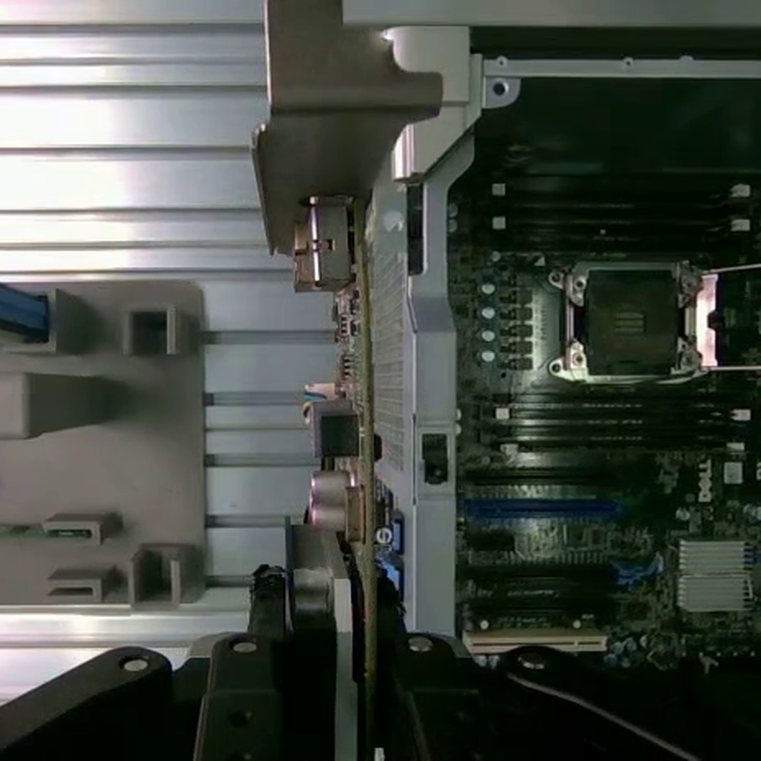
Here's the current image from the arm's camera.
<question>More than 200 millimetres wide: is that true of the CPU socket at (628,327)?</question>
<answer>nope</answer>
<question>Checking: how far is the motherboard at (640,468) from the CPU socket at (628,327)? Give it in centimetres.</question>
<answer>9 centimetres</answer>
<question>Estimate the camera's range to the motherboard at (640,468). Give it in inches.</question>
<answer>16 inches</answer>
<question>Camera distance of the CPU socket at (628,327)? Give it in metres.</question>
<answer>0.40 metres</answer>
